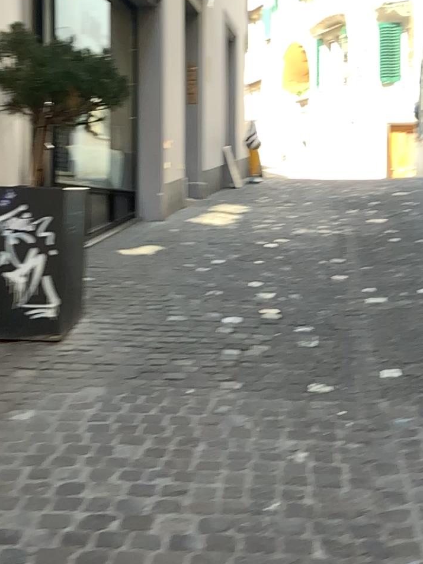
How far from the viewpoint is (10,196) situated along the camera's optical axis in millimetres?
4725

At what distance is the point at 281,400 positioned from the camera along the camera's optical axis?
385 cm

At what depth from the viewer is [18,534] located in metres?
2.73

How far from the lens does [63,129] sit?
496 centimetres

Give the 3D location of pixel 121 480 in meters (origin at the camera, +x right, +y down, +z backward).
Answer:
(-0.28, 0.62, -3.07)

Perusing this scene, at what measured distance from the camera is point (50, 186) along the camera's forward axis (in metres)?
4.76

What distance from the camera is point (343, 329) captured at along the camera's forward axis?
195 inches

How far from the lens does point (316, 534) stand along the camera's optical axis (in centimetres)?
272

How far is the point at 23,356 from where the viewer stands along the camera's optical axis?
4523mm

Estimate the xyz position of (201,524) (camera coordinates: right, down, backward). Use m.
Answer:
(-0.03, 0.69, -2.77)

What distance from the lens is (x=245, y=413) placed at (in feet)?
12.1
